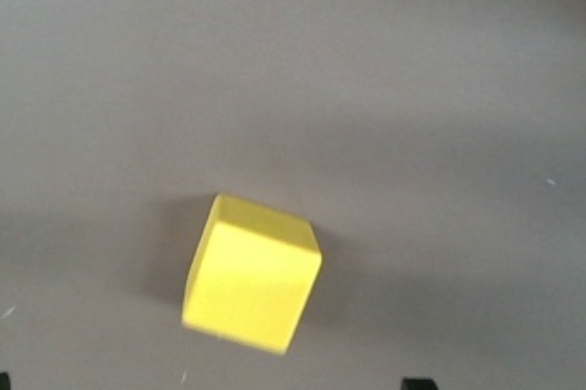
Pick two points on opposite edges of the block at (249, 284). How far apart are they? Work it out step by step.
Actual span ~ 6.6 cm
Edge pixels: (231, 340), (275, 209)
Span in pixels = sqrt((275 - 231)**2 + (340 - 209)**2) = 138 px
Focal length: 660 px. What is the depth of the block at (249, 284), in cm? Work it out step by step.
Depth = focal length * actual span / span in pixels = 660 * 6.6 / 138 = 31.6 cm
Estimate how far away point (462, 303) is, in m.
0.349
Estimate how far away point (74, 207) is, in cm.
32.8
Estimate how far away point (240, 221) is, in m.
0.297
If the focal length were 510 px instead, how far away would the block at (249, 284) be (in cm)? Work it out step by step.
Depth = focal length * actual span / span in pixels = 510 * 6.6 / 138 = 24.4 cm
